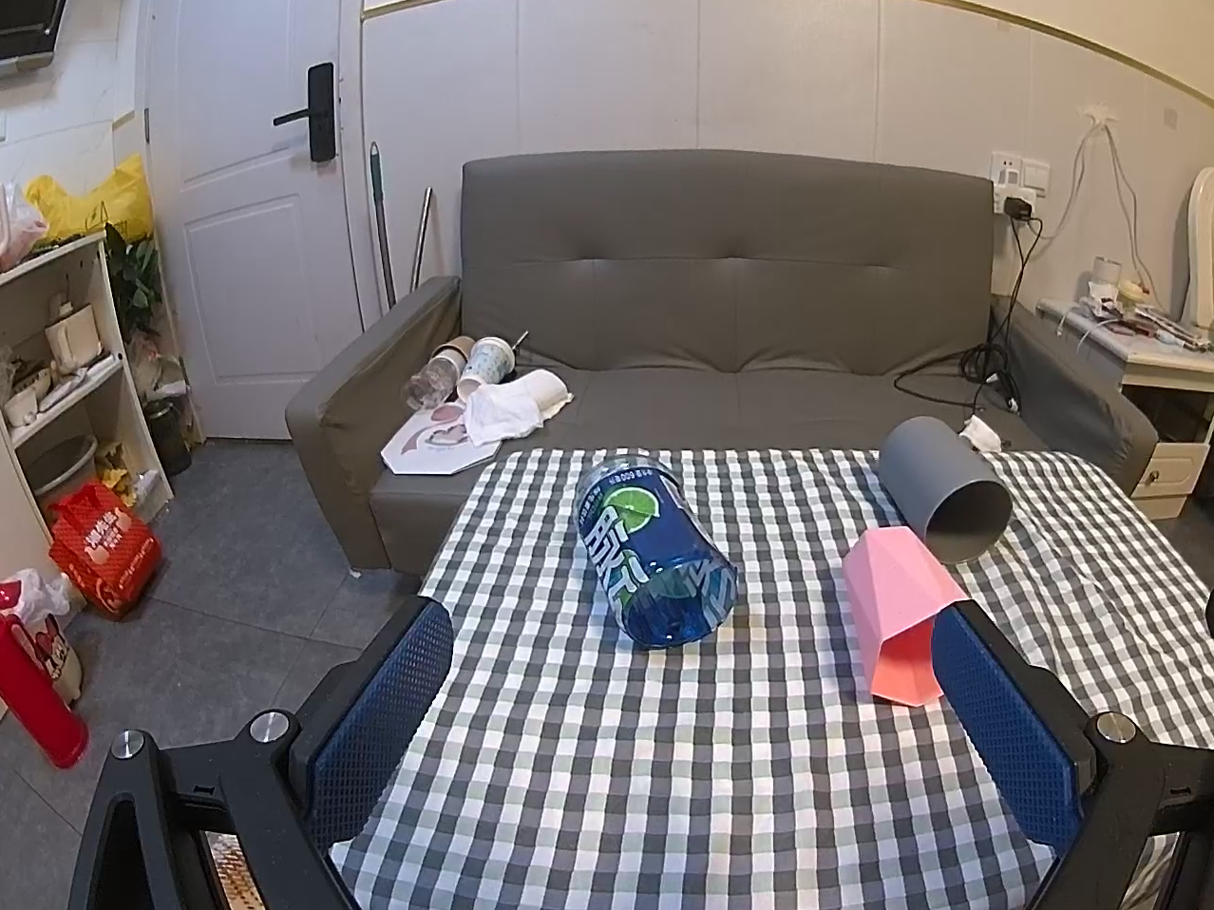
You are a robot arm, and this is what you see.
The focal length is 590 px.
<question>Which side of the grey cup seen at [946, 492] would I tap, left or right as seen in the image, to move it closer to the blue printed cup seen at [654, 554]?</question>
<answer>right</answer>
<question>Suppose the image is mirrored so that its top and bottom trade places. Is the pink faceted cup seen at [896, 611] then on the left or right side?</question>
<answer>right</answer>
<question>Which way does the grey cup seen at [946, 492] travel if it's shoved inward, toward the photo's middle, right or left?</question>
<answer>left</answer>
<question>To approach the blue printed cup seen at [654, 554] from the side away from the pink faceted cup seen at [896, 611], do I come in from the left or right, in the camera view?</question>
<answer>left</answer>
